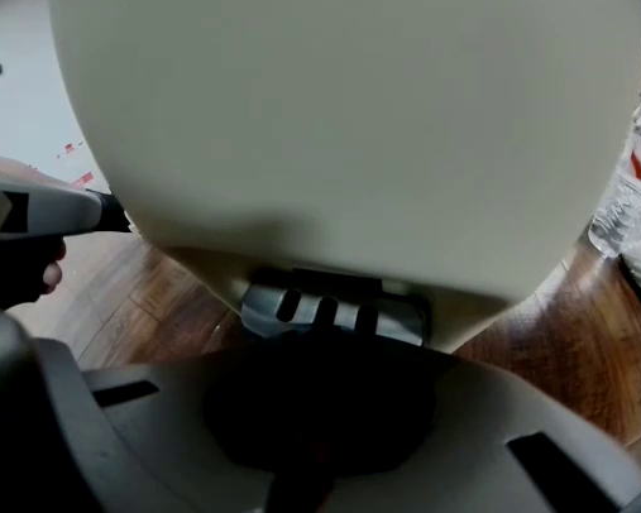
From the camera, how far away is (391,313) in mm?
112

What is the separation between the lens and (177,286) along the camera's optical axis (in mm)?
191

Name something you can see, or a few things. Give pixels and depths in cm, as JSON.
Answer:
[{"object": "grey foot pedal", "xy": [334, 308], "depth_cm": 11.6}]

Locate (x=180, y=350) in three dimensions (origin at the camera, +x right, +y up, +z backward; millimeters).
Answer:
(-119, -83, -136)

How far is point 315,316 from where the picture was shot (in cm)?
11.4

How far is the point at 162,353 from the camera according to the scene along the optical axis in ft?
0.445

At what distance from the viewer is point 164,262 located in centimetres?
22.8

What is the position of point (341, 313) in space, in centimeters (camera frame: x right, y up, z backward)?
(1.3, -3.5, -11.5)

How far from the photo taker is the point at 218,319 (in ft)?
0.506

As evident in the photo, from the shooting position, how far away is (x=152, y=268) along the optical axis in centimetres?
22.3

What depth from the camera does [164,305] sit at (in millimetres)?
174

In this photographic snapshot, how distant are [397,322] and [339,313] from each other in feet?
0.119

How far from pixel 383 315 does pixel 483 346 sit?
81 mm
